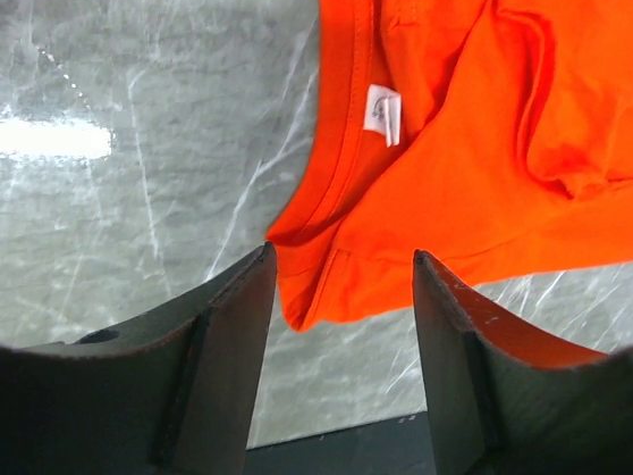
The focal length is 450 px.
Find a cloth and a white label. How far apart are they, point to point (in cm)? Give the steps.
Cloth: at (556, 66), depth ≈ 25.6 cm
White label: at (383, 100), depth ≈ 23.9 cm
Offset across the image ≈ 10.4 cm
Depth offset = 25.6 − 23.9 = 1.7 cm
Straight-line distance = √(offset across the image² + depth offset²) = √(10.4² + 1.7²) = 10.5 cm
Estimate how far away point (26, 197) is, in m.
0.206
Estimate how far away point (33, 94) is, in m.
0.191
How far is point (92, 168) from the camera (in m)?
0.212
